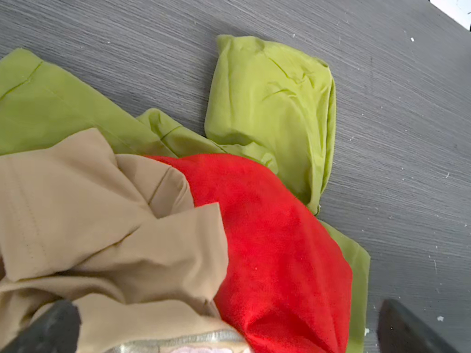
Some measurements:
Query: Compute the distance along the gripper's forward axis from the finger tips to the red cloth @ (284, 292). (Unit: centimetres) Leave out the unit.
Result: 7.0
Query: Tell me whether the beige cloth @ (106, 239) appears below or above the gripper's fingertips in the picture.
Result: above
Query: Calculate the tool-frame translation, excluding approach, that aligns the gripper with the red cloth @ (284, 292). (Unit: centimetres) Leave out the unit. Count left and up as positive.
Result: -3.9, -7.4
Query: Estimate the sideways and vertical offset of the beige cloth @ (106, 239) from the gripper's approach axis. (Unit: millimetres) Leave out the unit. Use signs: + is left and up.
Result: 60, -27
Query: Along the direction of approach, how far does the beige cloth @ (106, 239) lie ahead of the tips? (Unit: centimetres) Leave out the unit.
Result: 6.3
